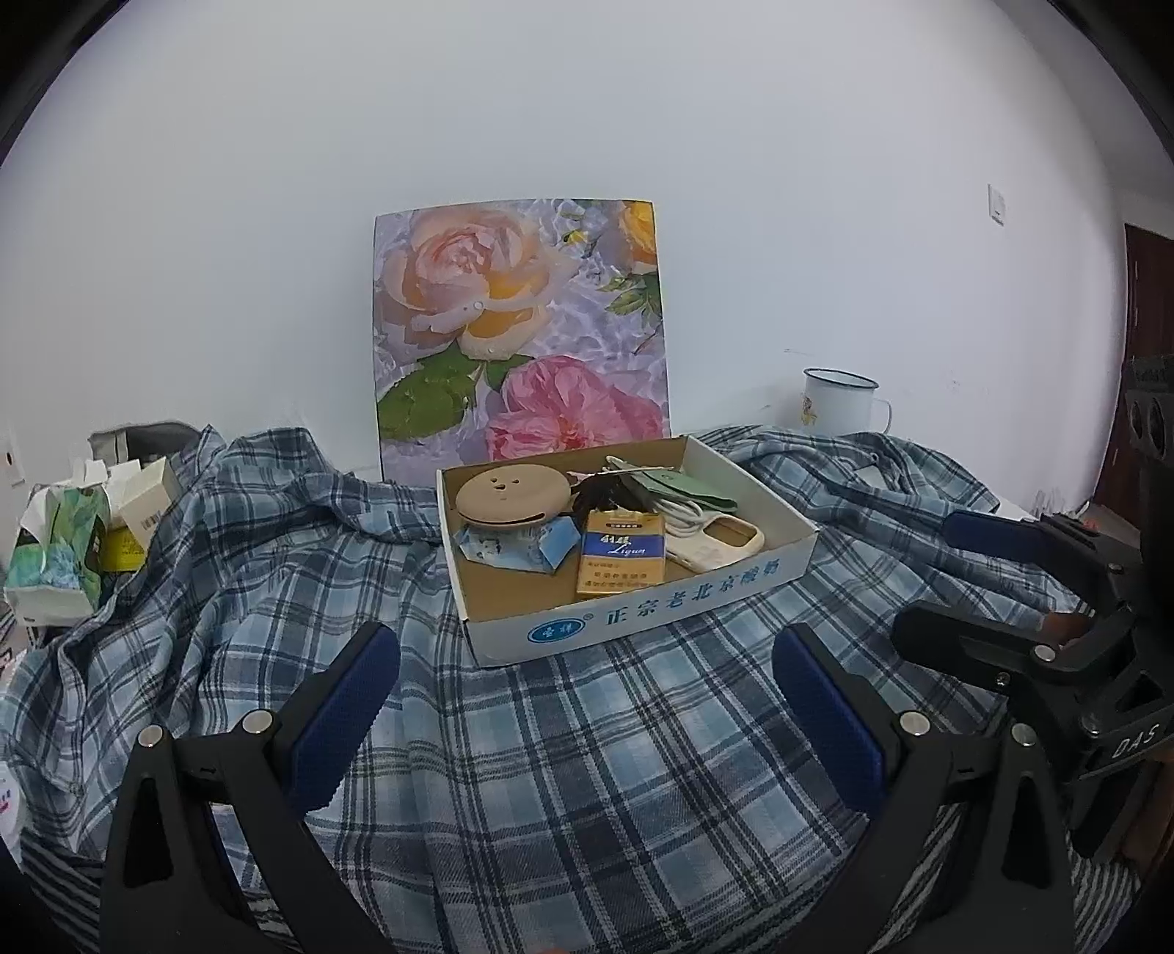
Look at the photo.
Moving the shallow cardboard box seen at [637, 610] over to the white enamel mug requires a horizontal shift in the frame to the right.
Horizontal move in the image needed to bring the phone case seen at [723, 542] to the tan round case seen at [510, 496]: left.
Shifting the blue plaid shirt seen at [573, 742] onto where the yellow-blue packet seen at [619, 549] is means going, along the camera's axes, 0.028 meters right, 0.079 meters up and 0.113 meters forward.
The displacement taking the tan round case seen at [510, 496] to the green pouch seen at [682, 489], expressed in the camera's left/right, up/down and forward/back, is 0.128 meters right, 0.006 meters up and 0.022 meters forward.
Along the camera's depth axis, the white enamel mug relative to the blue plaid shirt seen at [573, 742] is farther.
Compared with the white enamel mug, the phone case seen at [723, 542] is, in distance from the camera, closer.
